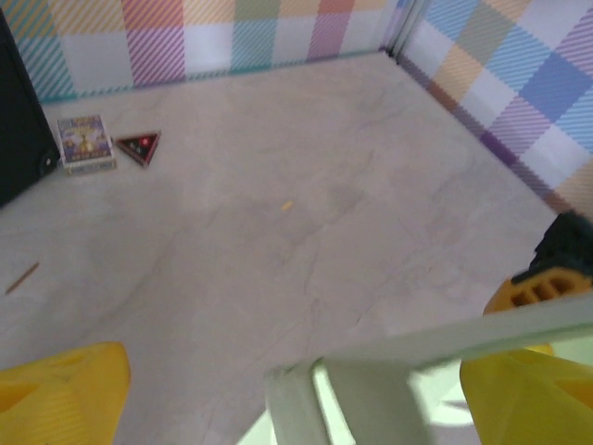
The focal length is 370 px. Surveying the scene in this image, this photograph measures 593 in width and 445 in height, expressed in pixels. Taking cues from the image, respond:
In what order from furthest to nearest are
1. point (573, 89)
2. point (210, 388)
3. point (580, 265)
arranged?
point (573, 89) > point (210, 388) > point (580, 265)

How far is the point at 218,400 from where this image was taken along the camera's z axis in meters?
0.350

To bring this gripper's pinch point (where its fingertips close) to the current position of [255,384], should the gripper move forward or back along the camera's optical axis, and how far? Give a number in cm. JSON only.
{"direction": "forward", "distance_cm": 27.3}

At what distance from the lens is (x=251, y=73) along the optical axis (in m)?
0.684

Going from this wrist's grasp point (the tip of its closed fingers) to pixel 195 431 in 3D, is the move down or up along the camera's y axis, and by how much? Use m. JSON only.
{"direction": "down", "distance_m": 0.156}

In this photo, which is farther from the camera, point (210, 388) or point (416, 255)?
point (416, 255)

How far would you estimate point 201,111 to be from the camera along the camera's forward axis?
57.7 centimetres

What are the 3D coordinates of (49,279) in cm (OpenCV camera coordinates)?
(-25.4, 5.9, 37.9)

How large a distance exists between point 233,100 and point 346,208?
26.9 centimetres

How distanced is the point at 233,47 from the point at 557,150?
0.622m

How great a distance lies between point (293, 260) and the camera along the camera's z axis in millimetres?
457

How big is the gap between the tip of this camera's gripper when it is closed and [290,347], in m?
0.318

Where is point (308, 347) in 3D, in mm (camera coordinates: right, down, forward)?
(19, 136, 400)

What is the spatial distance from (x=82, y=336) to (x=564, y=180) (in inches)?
31.78

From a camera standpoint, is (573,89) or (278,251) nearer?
(278,251)

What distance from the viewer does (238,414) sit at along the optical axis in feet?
1.139

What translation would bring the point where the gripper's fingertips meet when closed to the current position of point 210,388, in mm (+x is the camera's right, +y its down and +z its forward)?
(-80, 126, 262)

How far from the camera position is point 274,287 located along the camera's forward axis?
43.1 cm

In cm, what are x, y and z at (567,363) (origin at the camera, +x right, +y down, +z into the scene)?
(5.8, 2.9, 7.5)

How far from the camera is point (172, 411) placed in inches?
13.26

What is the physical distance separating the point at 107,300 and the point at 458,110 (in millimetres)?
782

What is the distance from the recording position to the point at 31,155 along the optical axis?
0.400 m

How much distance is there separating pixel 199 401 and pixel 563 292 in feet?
1.018

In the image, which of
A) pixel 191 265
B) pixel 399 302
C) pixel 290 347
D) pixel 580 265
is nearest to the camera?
pixel 580 265

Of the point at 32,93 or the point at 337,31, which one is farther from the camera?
the point at 337,31

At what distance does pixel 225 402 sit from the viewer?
0.350m

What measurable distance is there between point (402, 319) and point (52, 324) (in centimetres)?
38.4
